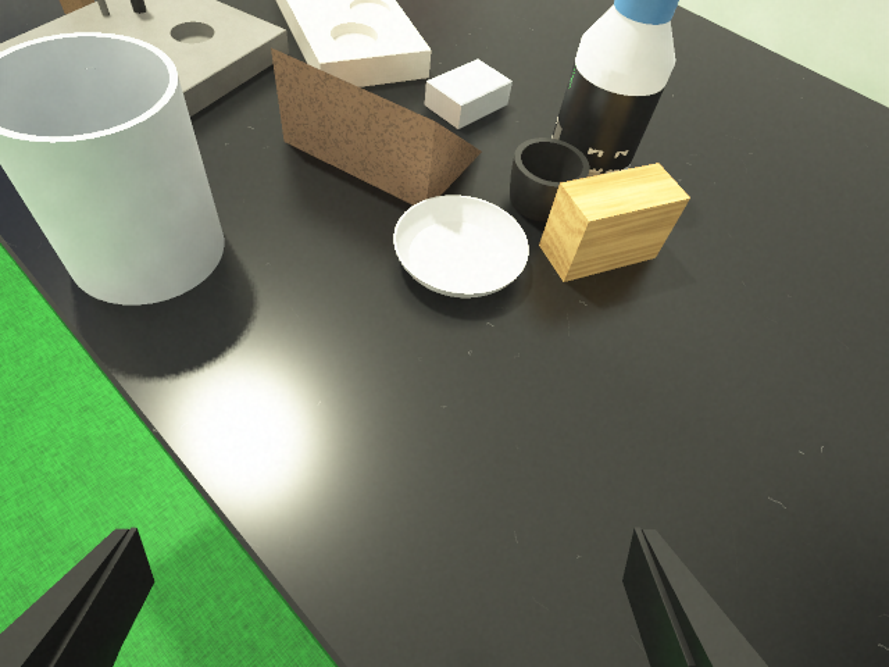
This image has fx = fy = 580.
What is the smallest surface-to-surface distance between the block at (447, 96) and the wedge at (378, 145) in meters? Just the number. 0.010
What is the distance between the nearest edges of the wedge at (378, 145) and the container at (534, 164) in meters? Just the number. 0.029
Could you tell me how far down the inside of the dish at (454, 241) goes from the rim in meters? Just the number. 0.012
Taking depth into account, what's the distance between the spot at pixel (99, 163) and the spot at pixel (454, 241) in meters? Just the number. 0.169
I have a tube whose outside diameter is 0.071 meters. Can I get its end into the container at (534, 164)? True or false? false
